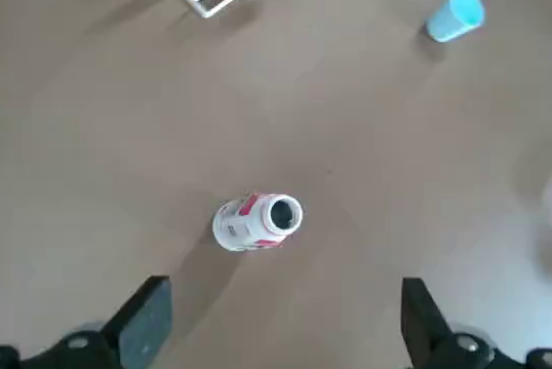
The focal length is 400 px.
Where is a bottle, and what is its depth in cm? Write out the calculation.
Location: (257, 220)
Opposite edges: (254, 195), (261, 248)
Size in the image = √((261 − 254)² + (248 − 195)²) = 53 px
Physical size ≈ 5.6 cm
Distance from the camera = focal length × physical size / size in the image = 400 × 5.6 / 53 = 42.3 cm
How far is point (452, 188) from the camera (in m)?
0.726
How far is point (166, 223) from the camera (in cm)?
51.5
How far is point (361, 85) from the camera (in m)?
0.692
